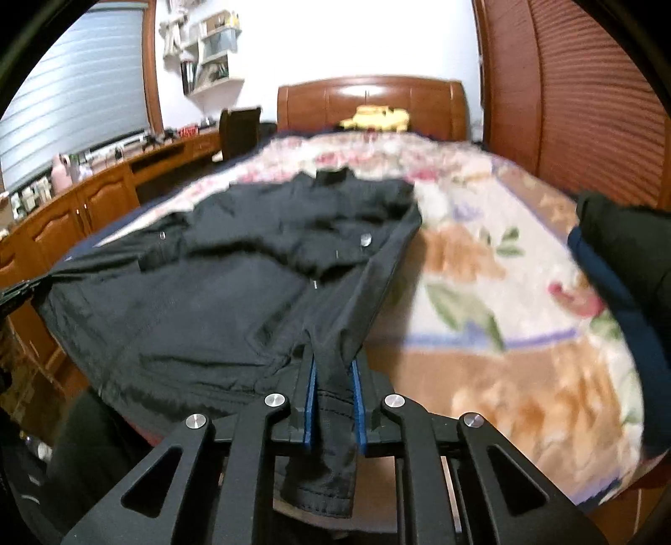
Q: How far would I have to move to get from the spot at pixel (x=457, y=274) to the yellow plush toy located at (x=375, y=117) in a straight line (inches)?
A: Approximately 61.2in
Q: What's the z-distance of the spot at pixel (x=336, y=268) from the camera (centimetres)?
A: Approximately 25.9cm
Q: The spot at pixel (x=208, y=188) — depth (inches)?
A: Approximately 33.1in
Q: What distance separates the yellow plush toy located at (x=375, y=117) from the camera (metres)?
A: Approximately 1.417m
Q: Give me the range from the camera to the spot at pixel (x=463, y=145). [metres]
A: Approximately 1.275m
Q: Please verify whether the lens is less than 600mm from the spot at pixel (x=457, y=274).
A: Yes
